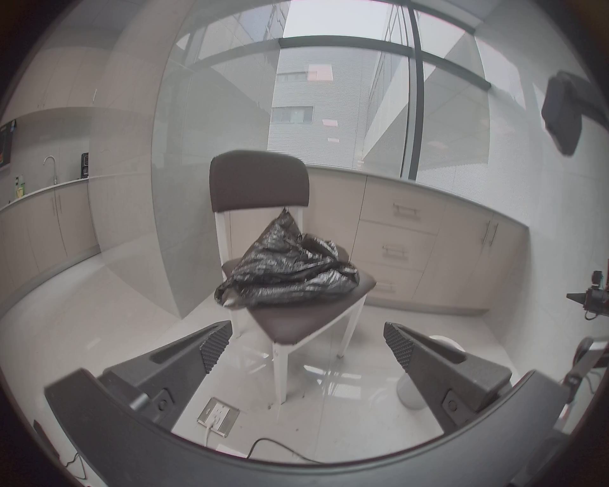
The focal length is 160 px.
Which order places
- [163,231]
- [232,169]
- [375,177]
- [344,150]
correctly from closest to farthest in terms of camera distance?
[232,169]
[163,231]
[375,177]
[344,150]

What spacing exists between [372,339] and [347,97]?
1.631m

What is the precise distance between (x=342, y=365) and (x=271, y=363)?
31.5 centimetres

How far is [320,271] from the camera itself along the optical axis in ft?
1.377

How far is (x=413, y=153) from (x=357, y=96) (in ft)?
1.971

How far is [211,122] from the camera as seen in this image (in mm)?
641

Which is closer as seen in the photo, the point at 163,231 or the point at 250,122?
the point at 163,231

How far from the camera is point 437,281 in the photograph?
0.809m

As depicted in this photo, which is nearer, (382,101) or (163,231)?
(163,231)

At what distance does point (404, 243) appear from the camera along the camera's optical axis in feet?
2.588

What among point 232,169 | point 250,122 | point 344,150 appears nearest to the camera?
point 232,169

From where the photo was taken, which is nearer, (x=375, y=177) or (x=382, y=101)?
(x=375, y=177)

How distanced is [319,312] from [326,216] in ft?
1.902

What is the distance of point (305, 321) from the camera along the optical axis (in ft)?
1.040

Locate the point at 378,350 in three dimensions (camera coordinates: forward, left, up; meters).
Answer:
(0.694, -0.375, -0.535)

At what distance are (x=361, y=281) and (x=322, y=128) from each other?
3.872 feet

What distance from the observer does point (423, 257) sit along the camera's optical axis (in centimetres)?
78.8

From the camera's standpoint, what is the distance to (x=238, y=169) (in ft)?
1.495

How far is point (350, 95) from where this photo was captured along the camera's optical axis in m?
0.954

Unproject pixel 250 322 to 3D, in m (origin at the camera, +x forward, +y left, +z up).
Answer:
(0.804, 0.284, -0.420)

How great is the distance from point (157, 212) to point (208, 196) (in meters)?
0.311

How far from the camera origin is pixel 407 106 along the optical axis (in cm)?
86.4

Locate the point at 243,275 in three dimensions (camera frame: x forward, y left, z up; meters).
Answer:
(0.382, 0.145, -0.076)
